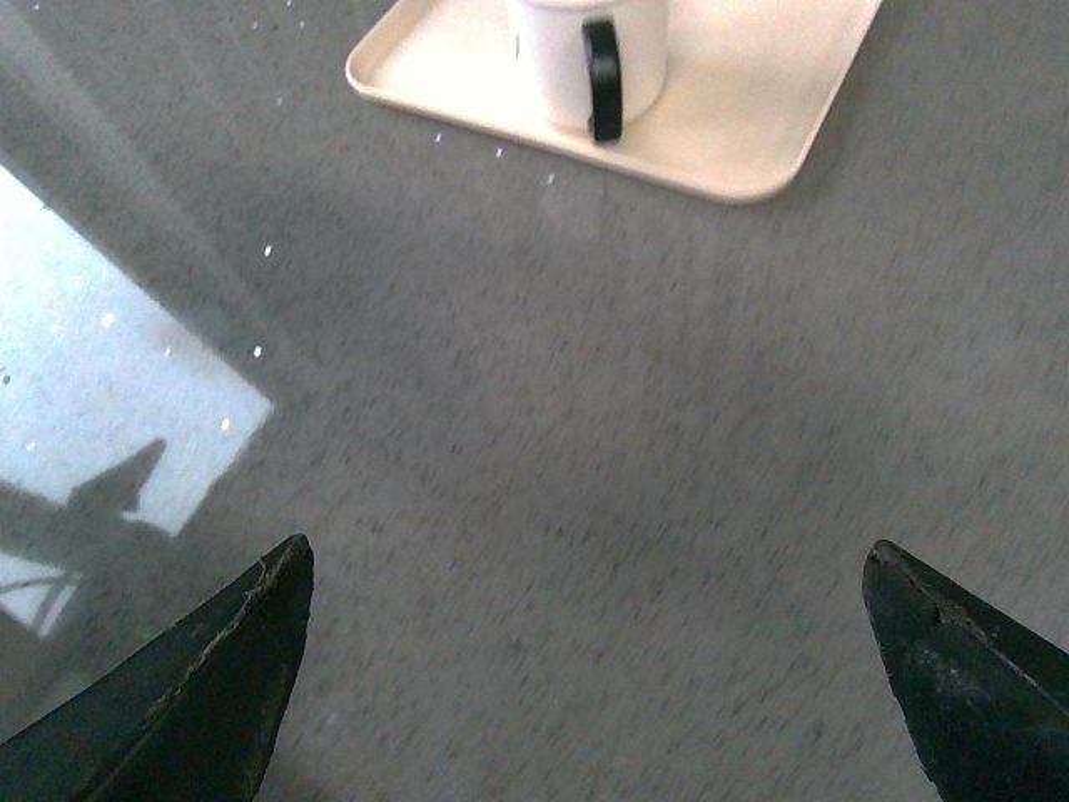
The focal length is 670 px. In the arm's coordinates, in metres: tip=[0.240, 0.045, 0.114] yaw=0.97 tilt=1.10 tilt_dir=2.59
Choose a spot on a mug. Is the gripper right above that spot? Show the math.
Mug: pixel (592, 57)
Going straight down, the gripper lands at: (597, 726)
Gap right in the picture ≈ 0.010 m
Gap up in the picture ≈ 0.286 m
Picture right, in the arm's axes = (cos(yaw), sin(yaw)) = (cos(0.97), sin(0.97)) = (0.565, 0.825)
Picture up, in the arm's axes = (-sin(yaw), cos(yaw)) = (-0.825, 0.565)
Move = gap right × picture right + gap up × picture up = 0.010 × (0.565, 0.825) + 0.286 × (-0.825, 0.565) = (-0.230, 0.170) m
Target = tip + move = (0.240, 0.045) + (-0.230, 0.170) = (0.010, 0.215) m
Length of the move = √((-0.230)² + 0.170²) = 0.286 m
Lined up (within 0.02 m)? 0.286 ≥ 0.02, so no
